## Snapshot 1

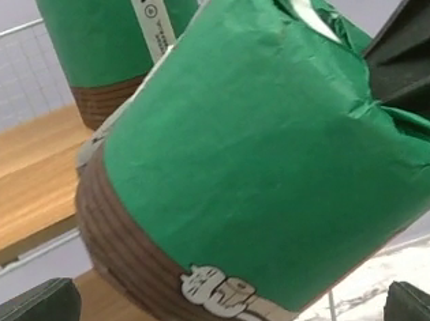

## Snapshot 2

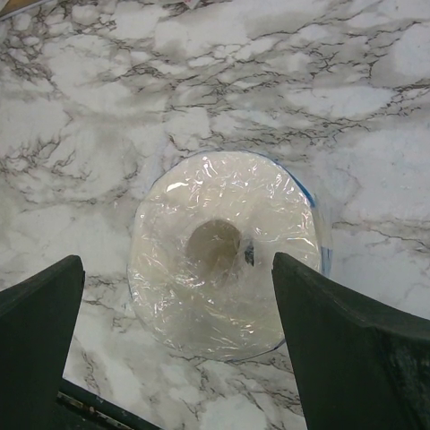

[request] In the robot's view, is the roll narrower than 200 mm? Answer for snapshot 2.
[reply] Yes
